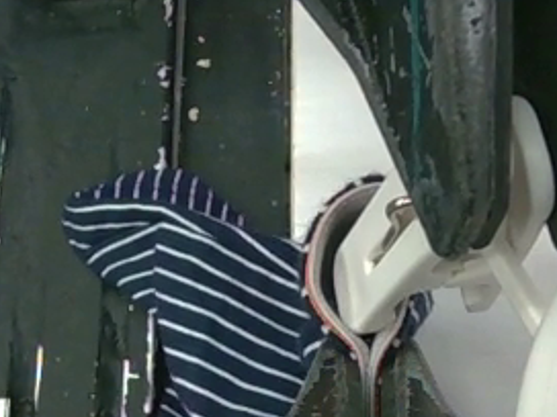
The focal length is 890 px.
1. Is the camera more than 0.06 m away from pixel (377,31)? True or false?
true
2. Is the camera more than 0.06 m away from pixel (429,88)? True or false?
true
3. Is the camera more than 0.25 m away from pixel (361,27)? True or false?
false
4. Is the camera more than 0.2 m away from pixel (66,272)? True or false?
true
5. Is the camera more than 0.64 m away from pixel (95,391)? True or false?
false
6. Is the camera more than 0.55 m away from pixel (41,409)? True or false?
false
